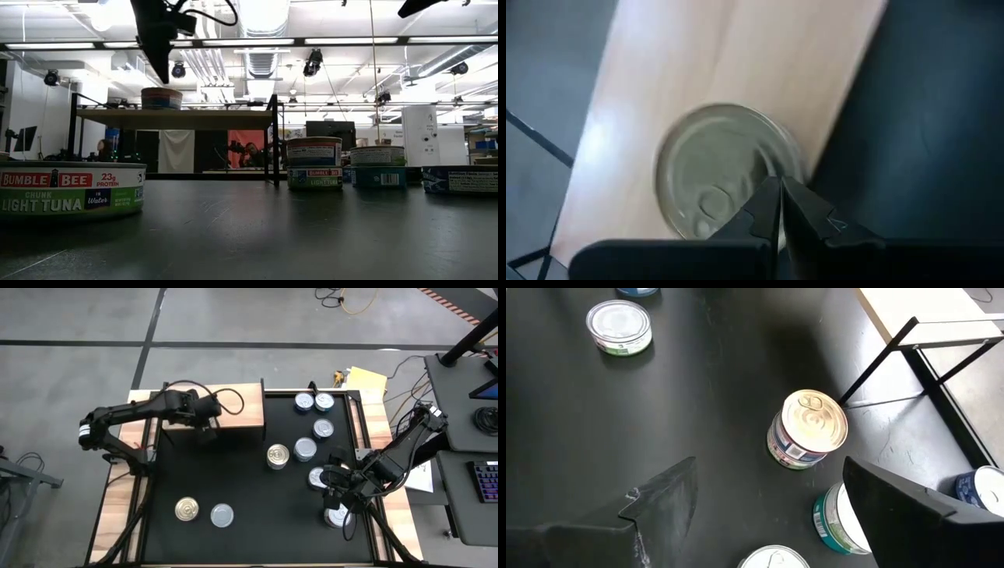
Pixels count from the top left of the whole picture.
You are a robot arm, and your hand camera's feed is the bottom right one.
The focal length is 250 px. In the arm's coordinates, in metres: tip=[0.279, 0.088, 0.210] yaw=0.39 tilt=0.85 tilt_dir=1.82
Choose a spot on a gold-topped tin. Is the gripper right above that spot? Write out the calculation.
Gold-topped tin: pixel (812, 422)
Going straight down, the gripper lands at: (734, 526)
Error right in the image ~ 0.085 m
Error up in the image ~ 0.114 m
Image right, in the arm's axes = (cos(yaw), sin(yaw)) = (cos(0.39), sin(0.39)) = (0.925, 0.380)
Image up, in the arm's axes = (-sin(yaw), cos(yaw)) = (-0.380, 0.925)
Move = error right * image right + error up * image up = 0.085 * (0.925, 0.380) + 0.114 * (-0.380, 0.925) = (0.035, 0.138) m
New position = tip + move = (0.279, 0.088) + (0.035, 0.138) = (0.314, 0.226) m
Length of the move = sqrt(0.035**2 + 0.138**2) = 0.142 m
Lined up (within 0.02 m)? 0.142 >= 0.02, so no
